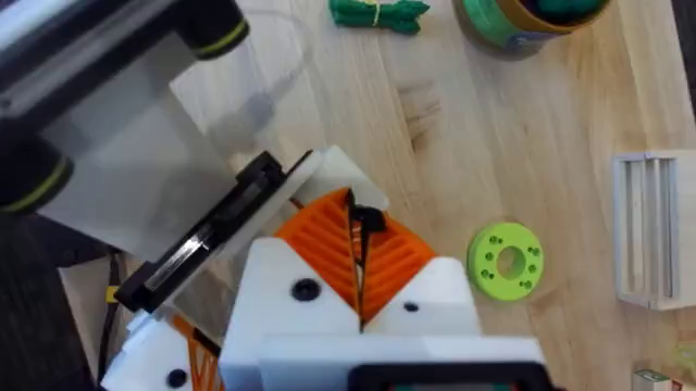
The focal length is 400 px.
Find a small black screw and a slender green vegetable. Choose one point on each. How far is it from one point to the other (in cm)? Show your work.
Small black screw: at (306, 291), depth ≈ 13.0 cm
Slender green vegetable: at (397, 22), depth ≈ 41.6 cm
Difference in the image plane ≈ 21.8 cm
Depth difference = 41.6 - 13.0 = 28.6 cm
Straight-line distance = √(difference in the image plane² + depth difference²) = √(21.8² + 28.6²) = 36.0 cm
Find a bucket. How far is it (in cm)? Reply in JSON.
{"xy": [511, 26], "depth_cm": 38.6}
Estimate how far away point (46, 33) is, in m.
0.088
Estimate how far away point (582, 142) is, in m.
0.492
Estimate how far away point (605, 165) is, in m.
0.500
